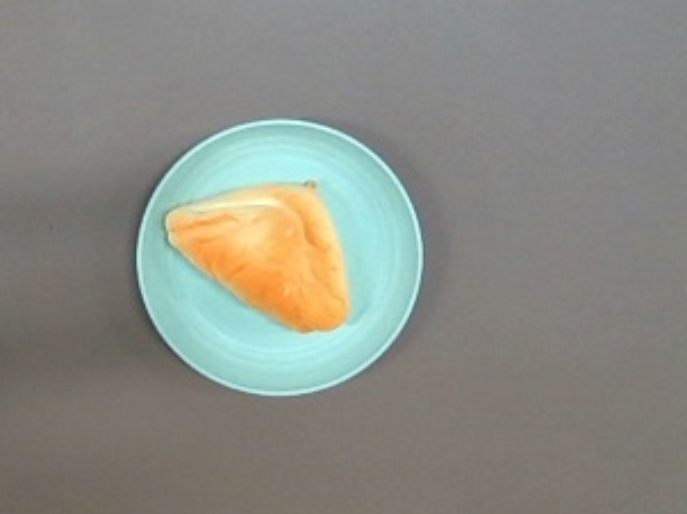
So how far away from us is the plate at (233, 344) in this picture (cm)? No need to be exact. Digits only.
64
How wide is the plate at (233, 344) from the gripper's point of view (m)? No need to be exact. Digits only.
0.20
